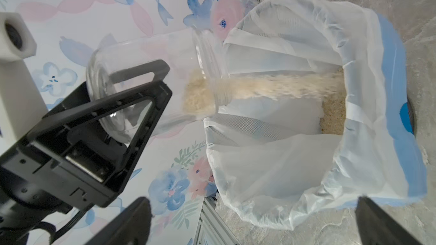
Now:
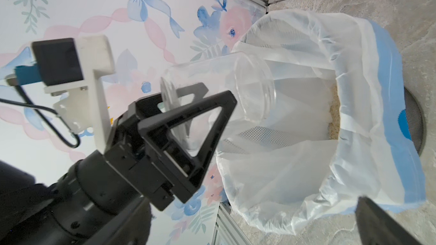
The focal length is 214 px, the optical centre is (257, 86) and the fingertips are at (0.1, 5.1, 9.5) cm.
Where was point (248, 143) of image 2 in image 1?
[239, 135]
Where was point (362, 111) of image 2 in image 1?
[368, 101]
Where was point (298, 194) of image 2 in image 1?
[292, 188]
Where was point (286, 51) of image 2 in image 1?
[283, 41]
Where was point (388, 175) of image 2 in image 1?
[392, 169]
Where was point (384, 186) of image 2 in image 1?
[389, 179]
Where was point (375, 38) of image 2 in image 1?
[380, 29]
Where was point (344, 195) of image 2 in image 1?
[349, 188]
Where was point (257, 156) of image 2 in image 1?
[249, 149]
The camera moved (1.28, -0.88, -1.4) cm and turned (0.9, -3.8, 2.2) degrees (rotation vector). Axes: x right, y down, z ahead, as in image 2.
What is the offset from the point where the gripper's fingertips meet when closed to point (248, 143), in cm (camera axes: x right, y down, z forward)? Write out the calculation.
In image 1: (239, 135)
Lens distortion: small
With the camera's turn undone = (239, 135) rotated by (-0.9, 3.8, -2.2) degrees = (255, 139)
Disparity in x = 255 - 248 = 7 px, too small to triangulate
Depth ≈ 35.3 cm
Right of the camera ≈ -1.5 cm
Down from the camera ≈ 8.7 cm
From the fingertips = (right, down, depth) - fingertips = (-1.5, 8.7, 35.3) - (0.1, 5.1, 9.5) = (-1.6, 3.6, 25.8) cm
Would the fingertips close on that exact spot? no
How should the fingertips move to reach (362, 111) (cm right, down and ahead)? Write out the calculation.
In image 1: (368, 101)
Lens distortion: small
With the camera's turn undone = (368, 101) rotated by (-0.9, 3.8, -2.2) degrees = (387, 100)
Disparity in x = 387 - 362 = 25 px
Pixels from centre = 387 - 257 = 130 px
Depth = (focal length × move right - pixels from centre × move ahead) / disparity = (214 × 1.28 - 130 × (-1.4)) / 25 = (273.92 - (-182)) / 25 = 455.92 / 25 = 18.2 cm
Right of the camera ≈ 9.0 cm
Down from the camera ≈ 1.9 cm
From the fingertips = (right, down, depth) - fingertips = (9.0, 1.9, 18.2) - (0.1, 5.1, 9.5) = (8.9, -3.2, 8.7) cm
Would the fingertips close on that exact spot? no
